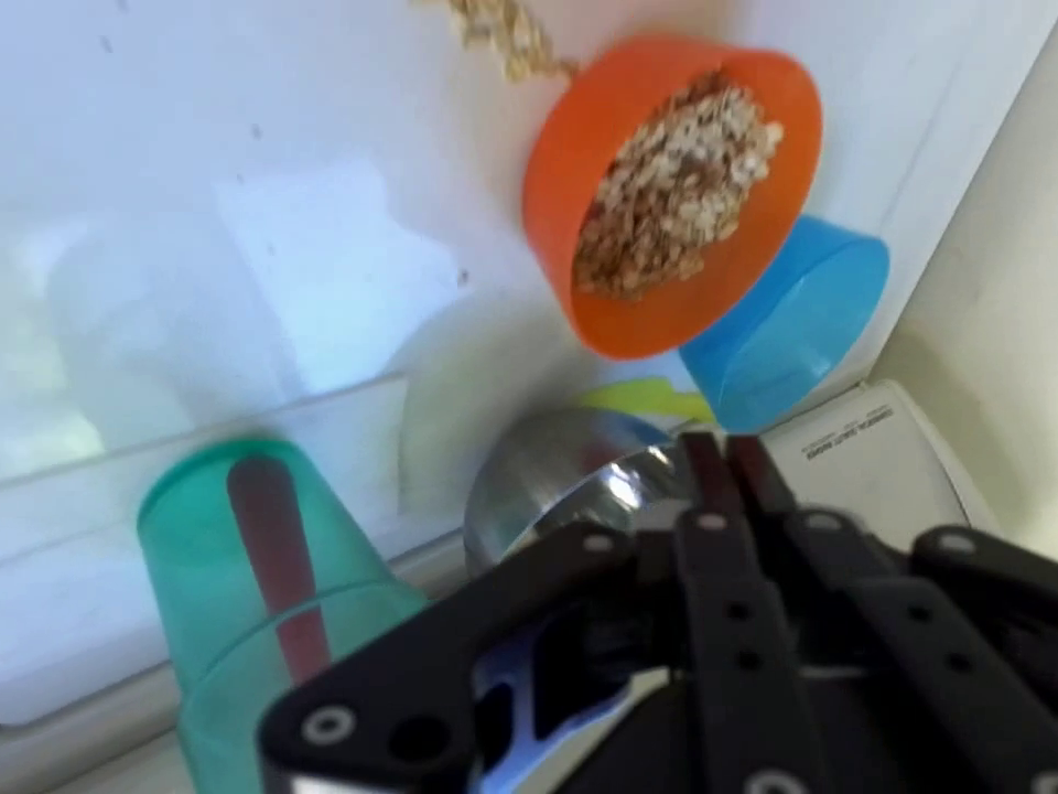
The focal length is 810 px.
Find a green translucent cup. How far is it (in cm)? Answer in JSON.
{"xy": [277, 588], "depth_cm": 24.6}
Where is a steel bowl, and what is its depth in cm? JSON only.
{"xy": [580, 464], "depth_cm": 34.3}
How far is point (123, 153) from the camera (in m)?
0.21
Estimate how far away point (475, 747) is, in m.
0.09
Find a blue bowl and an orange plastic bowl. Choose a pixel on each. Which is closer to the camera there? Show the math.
Blue bowl: at (746, 340), depth ~ 37.0 cm
Orange plastic bowl: at (648, 67), depth ~ 26.3 cm
Compare the depths: 26.3 < 37.0
Closer to the camera: orange plastic bowl
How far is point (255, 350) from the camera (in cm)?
26.8
